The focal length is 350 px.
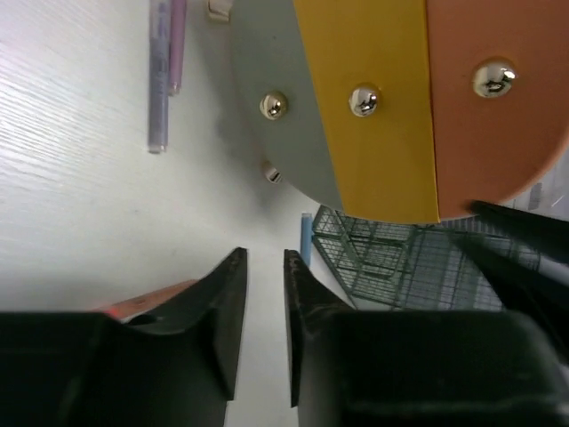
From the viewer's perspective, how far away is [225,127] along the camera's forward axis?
31.8 centimetres

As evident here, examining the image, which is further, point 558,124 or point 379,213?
point 379,213

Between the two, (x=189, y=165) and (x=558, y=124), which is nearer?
(x=558, y=124)

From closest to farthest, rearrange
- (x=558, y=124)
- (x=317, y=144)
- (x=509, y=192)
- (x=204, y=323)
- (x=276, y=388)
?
(x=204, y=323) < (x=558, y=124) < (x=509, y=192) < (x=317, y=144) < (x=276, y=388)

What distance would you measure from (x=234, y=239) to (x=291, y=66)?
0.545 feet

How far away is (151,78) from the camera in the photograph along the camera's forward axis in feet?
0.834

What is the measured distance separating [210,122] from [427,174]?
182 millimetres

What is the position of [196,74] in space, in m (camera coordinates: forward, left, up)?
(0.285, 0.067, 0.117)

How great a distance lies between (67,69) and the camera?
209 mm

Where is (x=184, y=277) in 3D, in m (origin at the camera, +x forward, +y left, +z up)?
(0.295, 0.079, -0.051)

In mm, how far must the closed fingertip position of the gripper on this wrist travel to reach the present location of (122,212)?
143

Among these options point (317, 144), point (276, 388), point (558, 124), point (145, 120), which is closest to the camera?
point (558, 124)

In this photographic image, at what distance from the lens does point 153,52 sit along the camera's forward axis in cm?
25.1

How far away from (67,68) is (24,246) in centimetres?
10.9

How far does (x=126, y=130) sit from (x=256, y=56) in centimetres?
11.1

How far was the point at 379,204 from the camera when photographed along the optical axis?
0.290 m

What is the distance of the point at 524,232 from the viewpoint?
178mm

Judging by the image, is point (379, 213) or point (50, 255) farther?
point (379, 213)

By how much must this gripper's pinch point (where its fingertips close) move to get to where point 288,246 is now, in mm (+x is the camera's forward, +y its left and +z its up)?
(269, -18, -19)

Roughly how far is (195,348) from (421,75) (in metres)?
0.206

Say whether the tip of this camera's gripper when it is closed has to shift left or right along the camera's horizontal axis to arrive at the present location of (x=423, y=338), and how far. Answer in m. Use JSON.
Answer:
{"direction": "right", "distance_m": 0.019}

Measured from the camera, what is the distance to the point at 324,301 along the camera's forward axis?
8.9 cm

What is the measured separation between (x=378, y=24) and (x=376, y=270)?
432 millimetres

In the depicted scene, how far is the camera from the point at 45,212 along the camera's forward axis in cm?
20.6

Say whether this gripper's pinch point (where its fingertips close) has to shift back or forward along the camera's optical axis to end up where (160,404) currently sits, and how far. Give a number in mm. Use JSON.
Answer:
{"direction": "back", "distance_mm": 86}

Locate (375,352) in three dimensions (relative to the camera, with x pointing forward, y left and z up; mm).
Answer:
(40, -11, -16)

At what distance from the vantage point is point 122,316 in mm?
240
